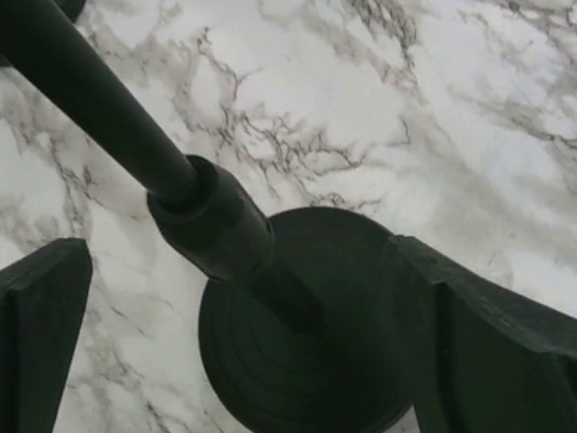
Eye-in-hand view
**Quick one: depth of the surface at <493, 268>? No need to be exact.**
Looks like 25cm.

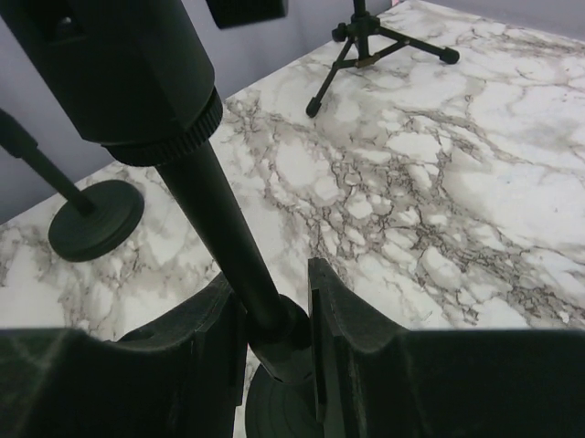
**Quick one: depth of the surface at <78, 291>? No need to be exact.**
Looks like 35cm.

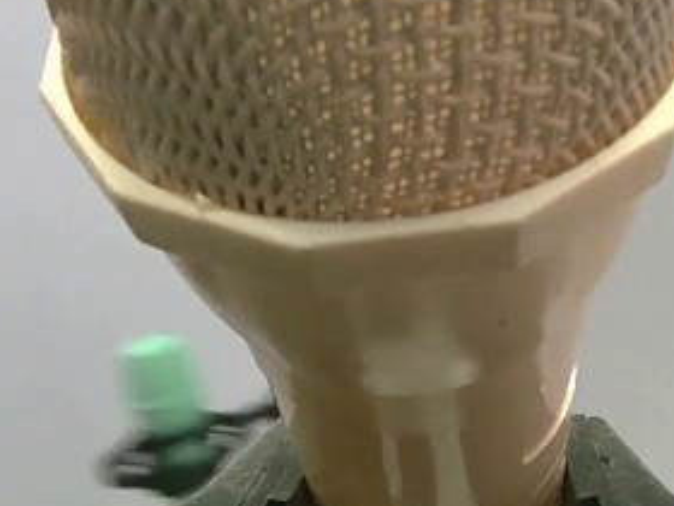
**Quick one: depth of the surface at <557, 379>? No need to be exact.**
Looks like 9cm.

